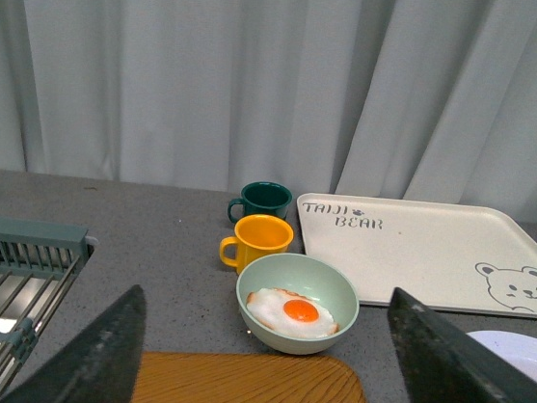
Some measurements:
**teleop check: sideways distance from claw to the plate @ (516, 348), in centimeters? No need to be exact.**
right 30 cm

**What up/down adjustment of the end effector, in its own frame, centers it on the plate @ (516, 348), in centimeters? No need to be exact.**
down 25 cm

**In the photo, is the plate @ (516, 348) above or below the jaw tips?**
below

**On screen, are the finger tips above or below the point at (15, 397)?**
above

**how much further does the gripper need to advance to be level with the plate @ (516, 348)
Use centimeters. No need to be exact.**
21 cm

